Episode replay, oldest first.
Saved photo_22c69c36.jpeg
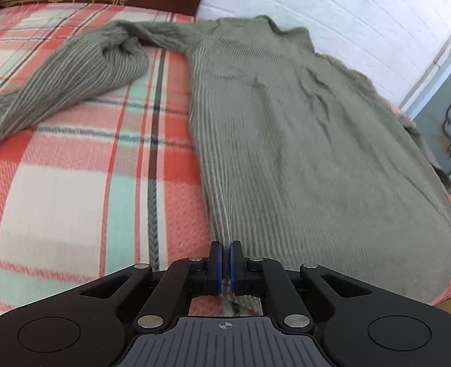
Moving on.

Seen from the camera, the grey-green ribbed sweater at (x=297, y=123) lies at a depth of 0.297 m.
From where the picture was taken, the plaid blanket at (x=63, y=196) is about 0.148 m away.
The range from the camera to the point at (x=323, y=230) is 0.203 m.
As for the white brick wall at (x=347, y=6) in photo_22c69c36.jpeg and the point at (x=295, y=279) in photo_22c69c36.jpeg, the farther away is the white brick wall at (x=347, y=6) in photo_22c69c36.jpeg.
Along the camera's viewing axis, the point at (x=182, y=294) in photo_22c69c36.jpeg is 0.074 m out.
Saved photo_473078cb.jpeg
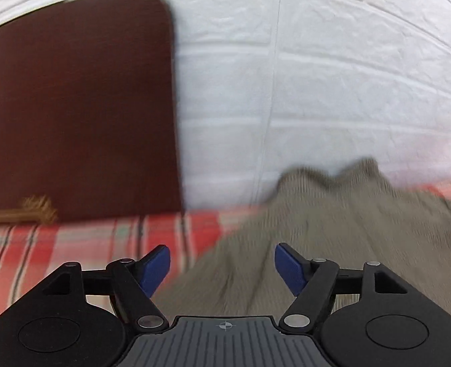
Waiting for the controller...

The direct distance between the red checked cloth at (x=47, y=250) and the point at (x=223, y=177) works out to 0.240 m.
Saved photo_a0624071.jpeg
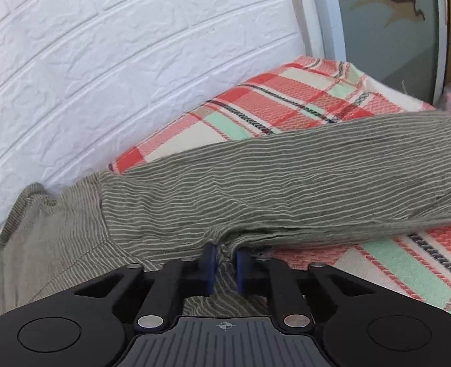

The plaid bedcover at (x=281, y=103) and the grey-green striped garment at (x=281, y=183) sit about 0.121 m from each other.
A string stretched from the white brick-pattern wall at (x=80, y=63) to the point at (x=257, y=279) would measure 0.312 m.
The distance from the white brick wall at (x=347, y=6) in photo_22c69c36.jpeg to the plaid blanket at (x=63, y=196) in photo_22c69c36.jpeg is 0.739 m.
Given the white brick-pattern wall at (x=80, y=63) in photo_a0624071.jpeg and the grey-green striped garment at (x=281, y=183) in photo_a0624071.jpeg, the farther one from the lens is the white brick-pattern wall.
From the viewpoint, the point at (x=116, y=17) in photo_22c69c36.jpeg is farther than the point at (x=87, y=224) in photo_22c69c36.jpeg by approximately 0.218 m.
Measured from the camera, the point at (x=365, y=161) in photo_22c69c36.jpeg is 0.312 m away.
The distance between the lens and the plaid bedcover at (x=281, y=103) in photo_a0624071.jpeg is 0.257 m.
